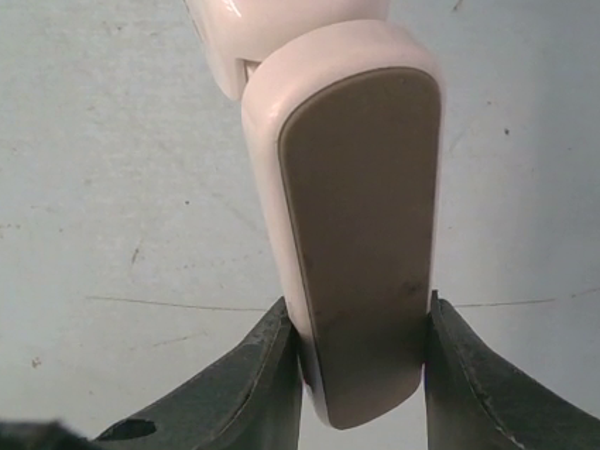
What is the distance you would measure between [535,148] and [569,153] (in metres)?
0.013

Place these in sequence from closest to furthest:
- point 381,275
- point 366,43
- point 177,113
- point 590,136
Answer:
1. point 366,43
2. point 381,275
3. point 590,136
4. point 177,113

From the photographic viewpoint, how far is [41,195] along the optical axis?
0.866ft

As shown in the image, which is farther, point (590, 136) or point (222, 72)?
point (590, 136)

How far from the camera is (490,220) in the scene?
23.6 centimetres

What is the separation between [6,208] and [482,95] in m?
0.200

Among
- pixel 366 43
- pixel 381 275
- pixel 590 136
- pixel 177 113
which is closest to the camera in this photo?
pixel 366 43

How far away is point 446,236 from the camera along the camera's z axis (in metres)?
0.239

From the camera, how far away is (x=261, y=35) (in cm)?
8.6

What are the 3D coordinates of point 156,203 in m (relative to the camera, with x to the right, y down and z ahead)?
(-0.057, -0.009, 0.257)

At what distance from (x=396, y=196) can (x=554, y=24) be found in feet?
0.556

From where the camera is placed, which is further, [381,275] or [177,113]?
[177,113]

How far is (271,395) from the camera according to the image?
87 millimetres

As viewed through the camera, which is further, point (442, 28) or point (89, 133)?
point (89, 133)

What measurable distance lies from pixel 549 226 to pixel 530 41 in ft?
0.240

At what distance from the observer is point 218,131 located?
251 mm

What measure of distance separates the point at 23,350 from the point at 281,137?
0.225m

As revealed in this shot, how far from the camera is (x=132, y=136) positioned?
0.843 feet

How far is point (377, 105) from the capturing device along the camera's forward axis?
0.284 feet

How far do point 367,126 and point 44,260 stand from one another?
0.213 meters

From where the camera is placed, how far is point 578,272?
0.761ft

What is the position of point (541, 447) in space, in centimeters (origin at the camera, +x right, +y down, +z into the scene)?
(2.6, 2.4, 6.3)

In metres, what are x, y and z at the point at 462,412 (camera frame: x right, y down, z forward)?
(0.021, 0.025, 0.077)
